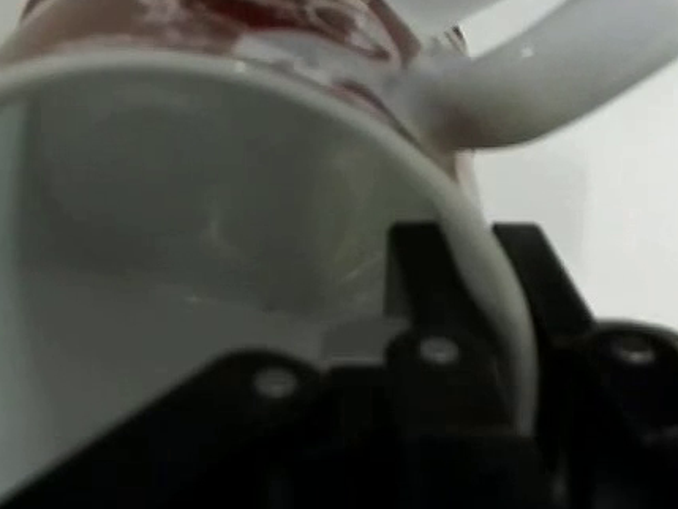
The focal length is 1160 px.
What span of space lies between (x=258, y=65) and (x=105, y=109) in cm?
8.8

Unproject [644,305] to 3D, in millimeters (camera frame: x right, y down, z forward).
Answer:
(80, 13, 314)

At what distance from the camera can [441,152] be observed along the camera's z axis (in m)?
0.14

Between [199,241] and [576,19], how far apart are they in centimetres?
10.8

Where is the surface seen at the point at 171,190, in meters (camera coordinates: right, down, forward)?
(-0.032, -0.012, 0.219)

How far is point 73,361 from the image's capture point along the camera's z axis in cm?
19.7

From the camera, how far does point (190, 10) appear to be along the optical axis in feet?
0.47

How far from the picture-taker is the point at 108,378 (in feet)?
0.65

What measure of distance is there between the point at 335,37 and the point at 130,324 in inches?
3.26

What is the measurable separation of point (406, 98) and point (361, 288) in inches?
3.02

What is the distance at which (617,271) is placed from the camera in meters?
0.31

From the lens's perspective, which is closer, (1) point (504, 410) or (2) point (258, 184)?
(1) point (504, 410)

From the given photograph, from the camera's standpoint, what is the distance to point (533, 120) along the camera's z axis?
0.14 m

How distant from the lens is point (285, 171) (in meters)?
0.22

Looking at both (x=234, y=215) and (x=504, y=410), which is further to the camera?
(x=234, y=215)

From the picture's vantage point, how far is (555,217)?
0.997 ft

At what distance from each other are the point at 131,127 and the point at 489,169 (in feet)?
0.37

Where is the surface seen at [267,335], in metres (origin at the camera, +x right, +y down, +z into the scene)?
(-0.014, 0.015, 0.219)

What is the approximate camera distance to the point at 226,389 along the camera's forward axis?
0.12m

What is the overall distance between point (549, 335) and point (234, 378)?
4.1 centimetres
